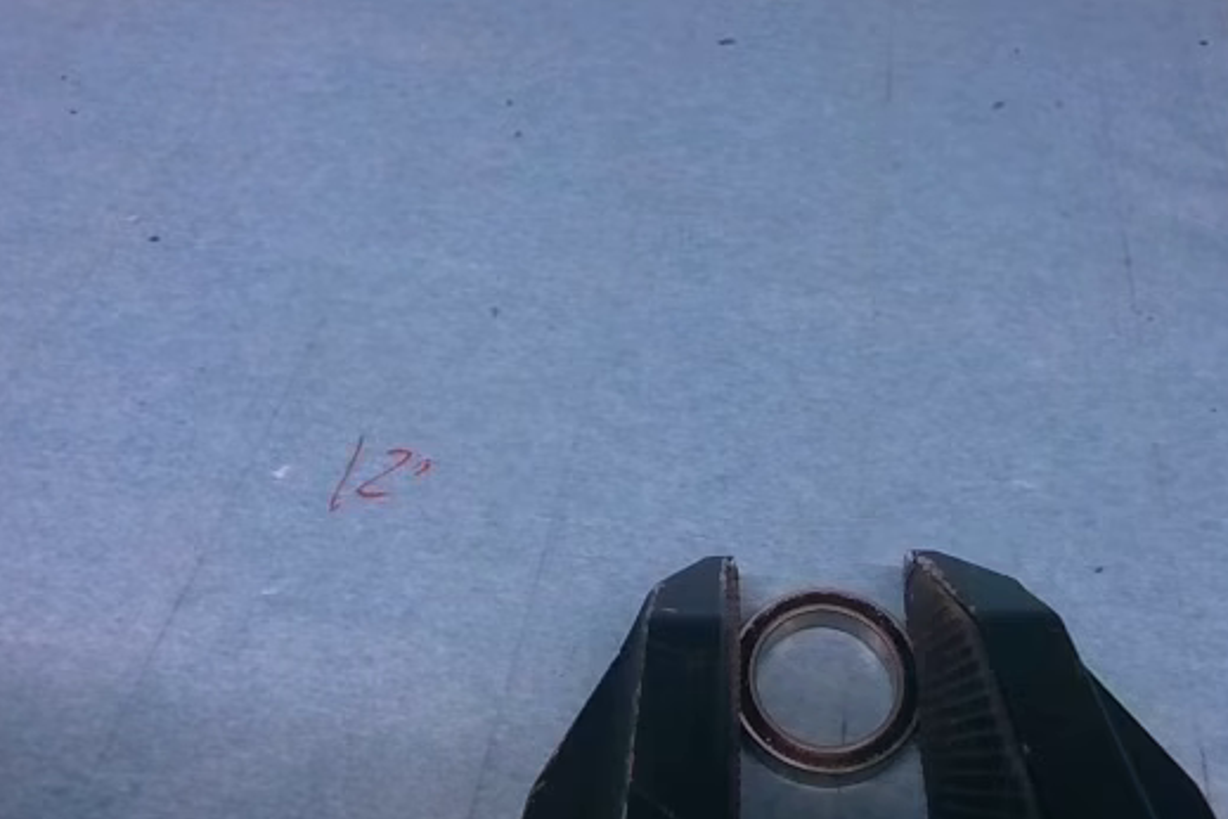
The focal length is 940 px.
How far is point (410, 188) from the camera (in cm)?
14.6
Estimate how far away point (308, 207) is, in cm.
14.4
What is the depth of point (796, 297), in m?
0.134
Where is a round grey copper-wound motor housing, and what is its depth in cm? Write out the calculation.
Location: (815, 609)
Endpoints: (829, 590), (829, 784)
Size in pixels = 784 - 590 = 194 px
Physical size ≈ 2.2 cm
Distance = focal length * physical size / size in pixels = 940 * 2.2 / 194 = 10.7 cm
